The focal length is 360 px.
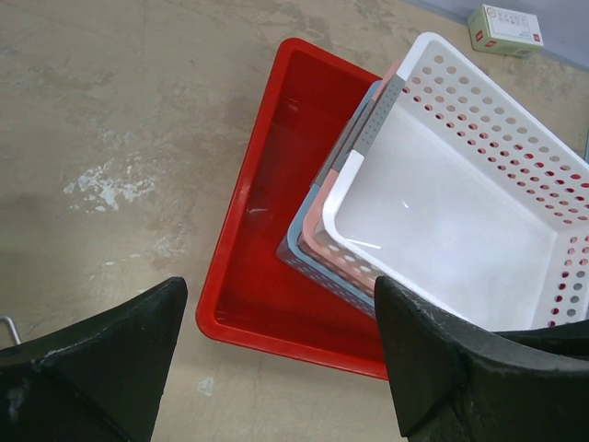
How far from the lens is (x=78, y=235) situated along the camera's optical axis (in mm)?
326

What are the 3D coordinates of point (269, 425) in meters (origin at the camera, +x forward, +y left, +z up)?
(0.352, 0.030, -0.200)

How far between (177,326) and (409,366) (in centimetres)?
8.5

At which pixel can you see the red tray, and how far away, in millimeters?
(262, 248), 380 millimeters

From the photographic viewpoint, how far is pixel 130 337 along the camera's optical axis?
9.6 cm

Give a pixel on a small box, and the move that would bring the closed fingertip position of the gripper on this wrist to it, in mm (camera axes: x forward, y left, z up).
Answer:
[503, 27], offset (380, -314, 319)

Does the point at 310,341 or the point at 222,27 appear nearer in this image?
the point at 310,341

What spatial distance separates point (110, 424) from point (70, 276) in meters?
0.28

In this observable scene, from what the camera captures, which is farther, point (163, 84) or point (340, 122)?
point (340, 122)

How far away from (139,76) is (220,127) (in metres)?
0.10

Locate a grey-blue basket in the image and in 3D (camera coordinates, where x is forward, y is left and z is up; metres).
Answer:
[292, 250], at (0.288, 0.006, -0.021)

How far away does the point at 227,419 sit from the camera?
340 millimetres

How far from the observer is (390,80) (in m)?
0.27

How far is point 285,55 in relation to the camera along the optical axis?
13.51 inches

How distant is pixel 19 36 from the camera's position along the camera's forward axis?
340 millimetres

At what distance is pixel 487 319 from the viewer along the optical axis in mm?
366

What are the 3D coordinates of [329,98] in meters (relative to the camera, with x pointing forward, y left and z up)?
(0.415, -0.036, 0.147)

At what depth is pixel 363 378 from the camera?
1.291ft

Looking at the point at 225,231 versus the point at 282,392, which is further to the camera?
the point at 282,392

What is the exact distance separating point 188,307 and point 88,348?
0.28 metres
